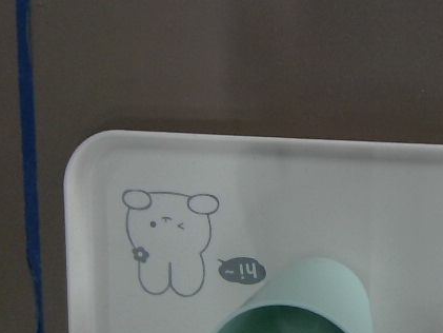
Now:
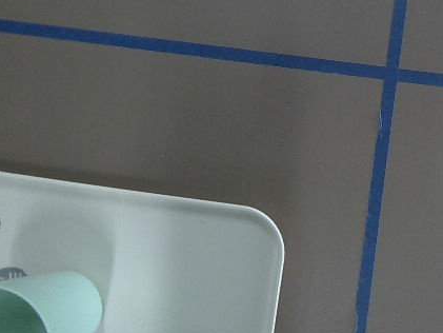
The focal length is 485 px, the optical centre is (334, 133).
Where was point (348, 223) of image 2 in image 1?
out of view
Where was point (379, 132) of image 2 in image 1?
out of view
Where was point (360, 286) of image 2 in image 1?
out of view
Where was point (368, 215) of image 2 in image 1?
out of view
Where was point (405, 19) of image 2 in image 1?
out of view
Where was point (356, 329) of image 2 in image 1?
out of view
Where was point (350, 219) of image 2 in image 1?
out of view
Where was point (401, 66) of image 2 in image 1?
out of view
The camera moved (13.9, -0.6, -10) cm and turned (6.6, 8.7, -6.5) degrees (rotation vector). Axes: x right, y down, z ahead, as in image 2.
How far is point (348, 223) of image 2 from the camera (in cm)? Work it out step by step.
In image 1: out of view, so can't triangulate
Depth by eye: about 37.4 cm
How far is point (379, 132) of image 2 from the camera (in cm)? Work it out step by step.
In image 1: out of view, so can't triangulate
Depth by eye: about 37.8 cm
